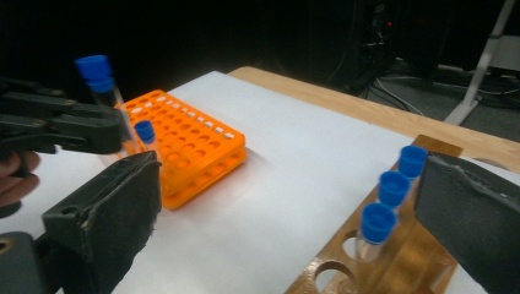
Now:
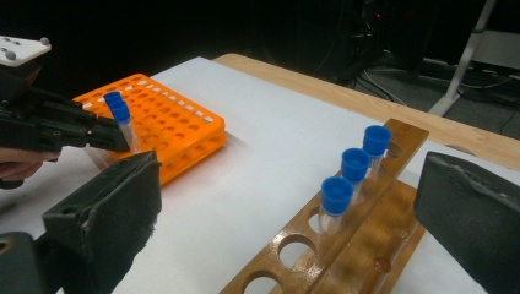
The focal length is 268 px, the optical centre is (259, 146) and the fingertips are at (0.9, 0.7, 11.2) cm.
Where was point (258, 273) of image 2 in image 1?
out of view
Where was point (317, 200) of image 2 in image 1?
[351, 224]
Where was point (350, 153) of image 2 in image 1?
[387, 176]
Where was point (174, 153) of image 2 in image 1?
[196, 171]
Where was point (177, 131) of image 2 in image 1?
[198, 148]
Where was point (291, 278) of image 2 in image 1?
out of view
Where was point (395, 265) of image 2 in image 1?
[436, 290]
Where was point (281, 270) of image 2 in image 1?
out of view
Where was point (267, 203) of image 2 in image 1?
[292, 223]
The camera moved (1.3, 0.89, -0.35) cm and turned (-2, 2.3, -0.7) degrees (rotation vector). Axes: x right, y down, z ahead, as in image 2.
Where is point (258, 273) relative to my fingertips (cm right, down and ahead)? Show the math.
Match in image 1: out of view, so can't triangulate
Estimated depth: about 15.1 cm
Right of the camera = (x - centre x) * depth / focal length = (258 - 259) * 15.1 / 268 = -0.1 cm
Down from the camera = (y - centre y) * depth / focal length = (273 - 146) * 15.1 / 268 = 7.2 cm
Offset = (right, down, depth) - fingertips = (-0.1, 7.2, 15.1) - (0.9, 0.7, 11.2) = (-1.0, 6.5, 3.9) cm
Between the fingers? no
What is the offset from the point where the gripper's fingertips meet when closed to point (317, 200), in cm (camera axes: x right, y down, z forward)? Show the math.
Match in image 1: (351, 224)
Lens distortion: small
With the camera's turn undone = (351, 224) rotated by (2, -2.3, 0.7) degrees = (337, 214)
Shift in x = 337 - 317 = 20 px
Pixels from centre = 337 - 259 = 78 px
Depth = (focal length * move right - pixels from centre * move ahead) / shift = (268 * 1.3 - 78 * (-0.35)) / 20 = (348.4 - (-27.3)) / 20 = 375.7 / 20 = 18.8 cm
Right of the camera = (x - centre x) * depth / focal length = (317 - 259) * 18.8 / 268 = 4.1 cm
Down from the camera = (y - centre y) * depth / focal length = (200 - 146) * 18.8 / 268 = 3.8 cm
Offset = (right, down, depth) - fingertips = (4.1, 3.8, 18.8) - (0.9, 0.7, 11.2) = (3.2, 3.1, 7.6) cm
Between the fingers? no
